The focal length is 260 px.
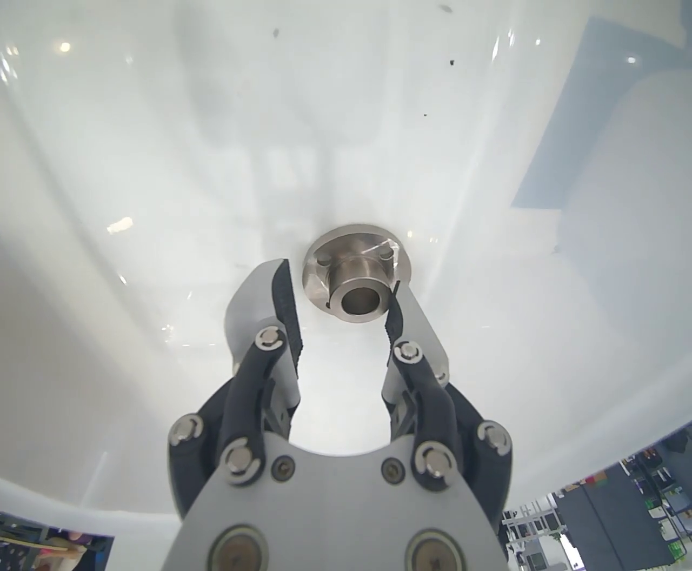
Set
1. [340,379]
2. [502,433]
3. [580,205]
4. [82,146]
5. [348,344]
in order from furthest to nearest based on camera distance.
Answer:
[340,379] > [348,344] > [580,205] > [82,146] > [502,433]

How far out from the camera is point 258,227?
0.12m

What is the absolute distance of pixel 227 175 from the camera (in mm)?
104

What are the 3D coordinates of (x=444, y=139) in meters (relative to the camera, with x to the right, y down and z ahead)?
(0.043, -0.059, 0.101)

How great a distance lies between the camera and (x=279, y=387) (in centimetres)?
8.5

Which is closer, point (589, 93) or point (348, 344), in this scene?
point (589, 93)

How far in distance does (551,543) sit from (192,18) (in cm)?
536.0

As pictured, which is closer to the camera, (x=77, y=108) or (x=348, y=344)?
(x=77, y=108)

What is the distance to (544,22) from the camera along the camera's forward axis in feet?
0.25

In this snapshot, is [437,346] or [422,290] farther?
[422,290]

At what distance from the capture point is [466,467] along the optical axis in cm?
6.7

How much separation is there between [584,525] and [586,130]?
557.9cm

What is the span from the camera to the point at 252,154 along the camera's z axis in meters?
0.10

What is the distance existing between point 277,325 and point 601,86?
6.27 inches

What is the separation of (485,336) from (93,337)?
0.894 feet

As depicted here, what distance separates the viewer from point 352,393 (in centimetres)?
22.4

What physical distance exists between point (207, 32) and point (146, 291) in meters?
0.12

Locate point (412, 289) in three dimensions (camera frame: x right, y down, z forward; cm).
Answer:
(4.4, 0.1, 15.1)

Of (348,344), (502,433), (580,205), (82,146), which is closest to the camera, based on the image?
(502,433)

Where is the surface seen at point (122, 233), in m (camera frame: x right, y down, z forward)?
(-0.101, -0.026, 0.117)

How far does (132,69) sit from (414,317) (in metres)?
0.14

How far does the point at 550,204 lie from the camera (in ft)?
0.40

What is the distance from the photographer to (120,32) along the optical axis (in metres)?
0.07
